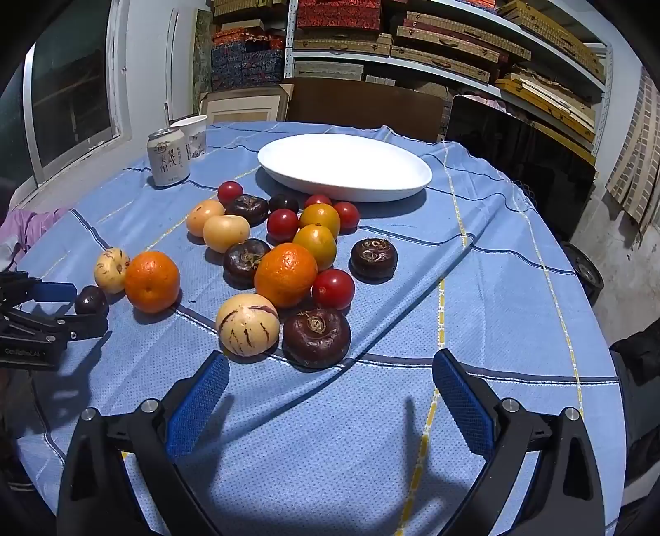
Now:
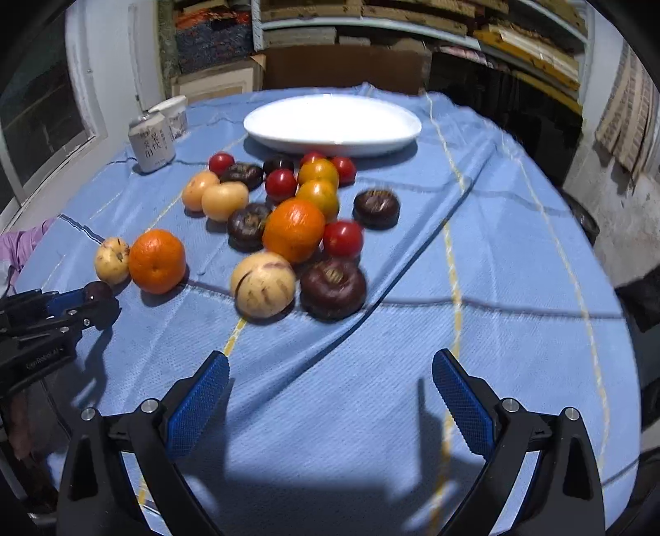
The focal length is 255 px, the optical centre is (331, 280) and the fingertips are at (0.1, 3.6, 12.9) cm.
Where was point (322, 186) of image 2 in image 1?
[320, 232]
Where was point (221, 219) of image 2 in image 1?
[219, 250]
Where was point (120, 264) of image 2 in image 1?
[118, 276]
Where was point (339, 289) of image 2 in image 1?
[318, 341]
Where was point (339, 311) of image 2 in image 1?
[316, 363]
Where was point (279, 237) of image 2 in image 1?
[268, 281]
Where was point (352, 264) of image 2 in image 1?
[336, 317]
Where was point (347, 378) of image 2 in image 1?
[315, 427]
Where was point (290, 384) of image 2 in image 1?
[260, 425]
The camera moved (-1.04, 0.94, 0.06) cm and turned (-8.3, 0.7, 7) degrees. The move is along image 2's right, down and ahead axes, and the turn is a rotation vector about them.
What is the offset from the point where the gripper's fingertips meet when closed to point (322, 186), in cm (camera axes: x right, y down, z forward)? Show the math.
Same point in image 1: (320, 232)
Lens distortion: small
Corrected for the turn = (320, 232) rotated by (8.3, -0.7, -7) degrees = (308, 194)
Disparity in x = 308 − 322 = -14 px
Pixels from centre = 308 − 331 = -23 px
Depth = (focal length × move right − pixels from centre × move ahead) ÷ disparity = (255 × (-1.04) − (-23) × 0.06) ÷ (-14) = (-265.2 − (-1.38)) ÷ (-14) = -263.82 ÷ (-14) = 18.8 cm
Right of the camera ≈ -0.7 cm
Down from the camera ≈ -7.4 cm
Offset = (right, down, depth) − fingertips = (-0.7, -7.4, 18.8) − (0.1, 3.6, 12.9) = (-0.8, -11.0, 5.9) cm
Between the fingers? no
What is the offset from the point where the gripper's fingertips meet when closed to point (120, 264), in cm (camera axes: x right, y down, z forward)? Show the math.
Same point in image 1: (118, 276)
Lens distortion: too large to triangulate
Depth ≈ 15.7 cm
Right of the camera ≈ -17.5 cm
Down from the camera ≈ -1.3 cm
Offset = (right, down, depth) − fingertips = (-17.5, -1.3, 15.7) − (0.1, 3.6, 12.9) = (-17.6, -4.9, 2.8) cm
Between the fingers? no
